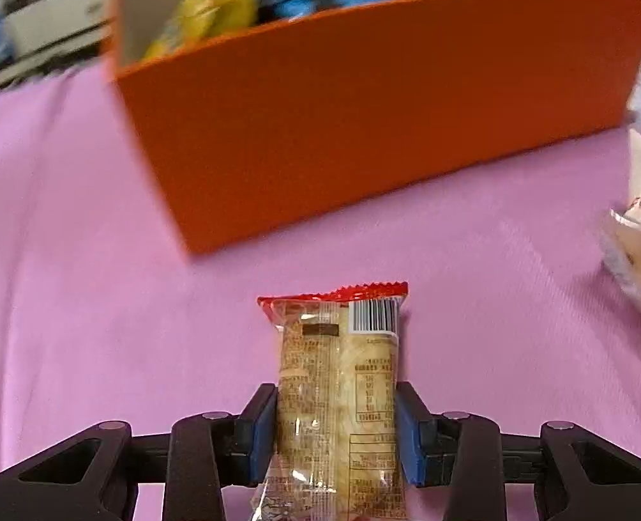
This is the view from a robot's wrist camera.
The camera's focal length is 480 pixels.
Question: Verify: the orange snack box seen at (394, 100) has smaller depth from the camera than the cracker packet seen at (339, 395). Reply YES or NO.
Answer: NO

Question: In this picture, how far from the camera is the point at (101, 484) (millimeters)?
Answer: 69 mm

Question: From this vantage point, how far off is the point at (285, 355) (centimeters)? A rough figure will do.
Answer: 15 cm

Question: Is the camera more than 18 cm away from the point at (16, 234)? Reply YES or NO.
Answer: YES

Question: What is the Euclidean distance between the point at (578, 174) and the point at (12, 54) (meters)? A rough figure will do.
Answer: 1.56 m

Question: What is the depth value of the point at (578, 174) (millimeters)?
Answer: 239 mm

